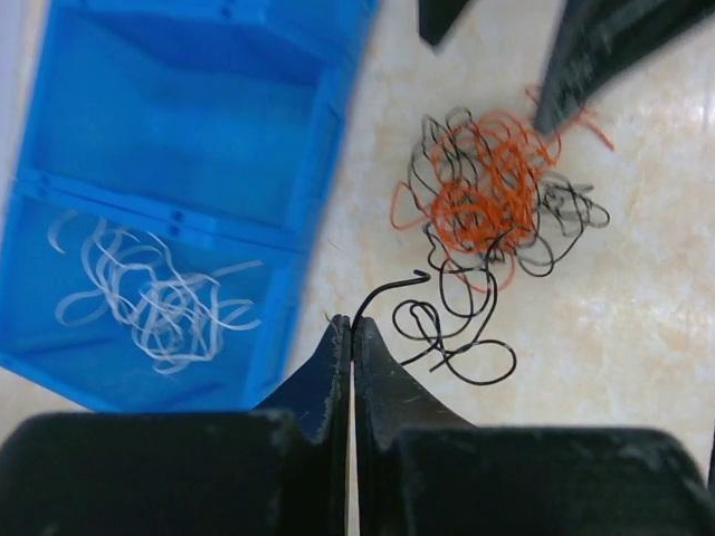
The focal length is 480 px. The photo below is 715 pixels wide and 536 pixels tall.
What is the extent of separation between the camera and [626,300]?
0.338m

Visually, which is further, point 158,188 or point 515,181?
point 158,188

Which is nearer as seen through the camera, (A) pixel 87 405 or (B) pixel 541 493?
(B) pixel 541 493

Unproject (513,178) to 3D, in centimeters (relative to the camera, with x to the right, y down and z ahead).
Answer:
(11.7, -6.8, 36.3)

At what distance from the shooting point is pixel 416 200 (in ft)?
1.278

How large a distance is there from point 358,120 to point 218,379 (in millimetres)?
261

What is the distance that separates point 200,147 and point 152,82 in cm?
8.6

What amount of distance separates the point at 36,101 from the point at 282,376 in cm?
29.8

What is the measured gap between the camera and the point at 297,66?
375 mm

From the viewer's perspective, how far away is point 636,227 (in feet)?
1.104

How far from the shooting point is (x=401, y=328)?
391 mm

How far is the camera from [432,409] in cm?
8.5

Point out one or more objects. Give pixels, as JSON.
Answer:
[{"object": "black cable strand", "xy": [453, 336]}]

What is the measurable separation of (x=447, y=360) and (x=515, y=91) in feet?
0.697

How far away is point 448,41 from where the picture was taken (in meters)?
0.383

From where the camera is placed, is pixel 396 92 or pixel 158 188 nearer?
pixel 396 92

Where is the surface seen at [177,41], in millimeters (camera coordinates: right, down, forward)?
(-147, -184, 389)

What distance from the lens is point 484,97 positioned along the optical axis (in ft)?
1.224
